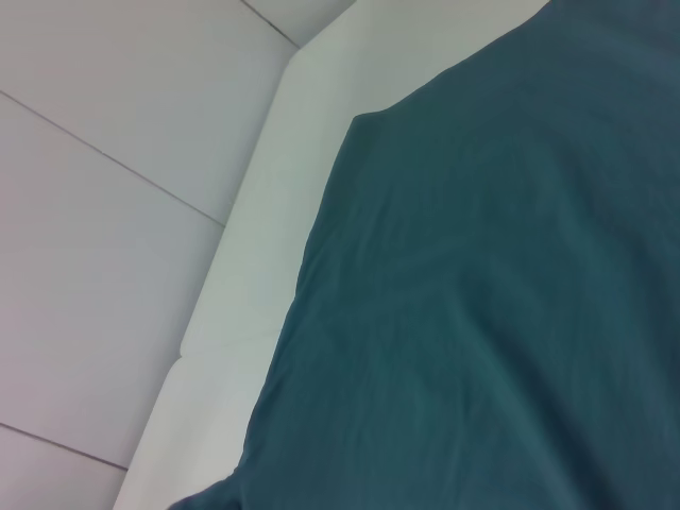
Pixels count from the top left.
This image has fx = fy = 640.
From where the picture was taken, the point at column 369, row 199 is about 67.3 centimetres away.
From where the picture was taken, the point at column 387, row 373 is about 51.0 centimetres away.
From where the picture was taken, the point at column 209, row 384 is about 76.2 centimetres away.
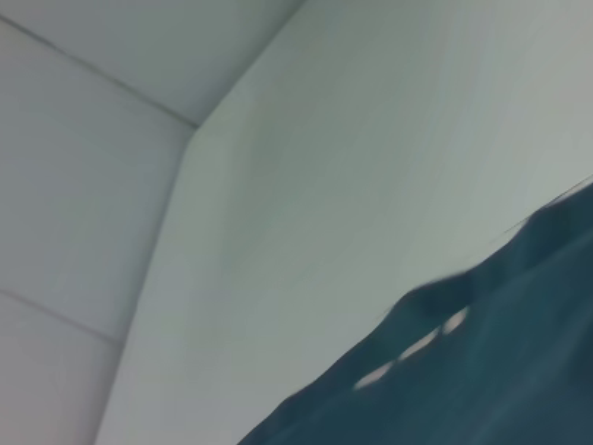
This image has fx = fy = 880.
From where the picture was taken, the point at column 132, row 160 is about 123.4 centimetres away.
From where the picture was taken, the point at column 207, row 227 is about 102.3 centimetres away.
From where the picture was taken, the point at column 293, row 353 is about 66.3 centimetres away.
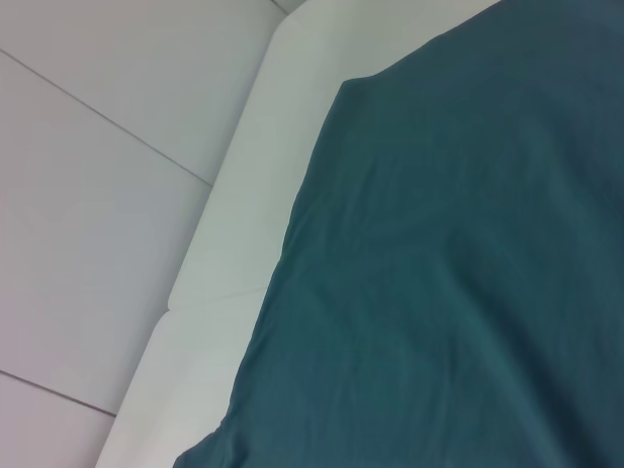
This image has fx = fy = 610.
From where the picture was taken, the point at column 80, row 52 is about 89.5 centimetres away.
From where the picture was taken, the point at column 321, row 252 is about 62.2 centimetres away.
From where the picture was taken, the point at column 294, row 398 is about 53.4 centimetres away.
